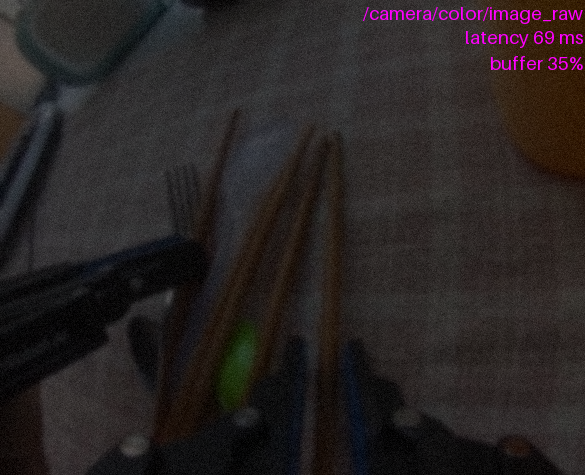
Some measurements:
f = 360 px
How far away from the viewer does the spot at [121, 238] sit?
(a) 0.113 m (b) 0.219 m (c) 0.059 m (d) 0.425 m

b

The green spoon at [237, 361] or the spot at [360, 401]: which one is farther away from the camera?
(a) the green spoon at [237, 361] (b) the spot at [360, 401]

a

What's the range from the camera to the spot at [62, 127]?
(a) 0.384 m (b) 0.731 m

a

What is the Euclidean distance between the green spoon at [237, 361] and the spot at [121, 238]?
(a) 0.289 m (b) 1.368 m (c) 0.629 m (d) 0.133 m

d

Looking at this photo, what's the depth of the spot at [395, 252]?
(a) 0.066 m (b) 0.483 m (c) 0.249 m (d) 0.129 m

d

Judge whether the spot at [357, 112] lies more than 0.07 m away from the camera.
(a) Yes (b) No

a

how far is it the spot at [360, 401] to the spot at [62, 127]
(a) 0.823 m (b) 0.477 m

b

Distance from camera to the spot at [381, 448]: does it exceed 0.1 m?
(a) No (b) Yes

a

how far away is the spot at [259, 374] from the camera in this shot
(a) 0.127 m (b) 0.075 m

a

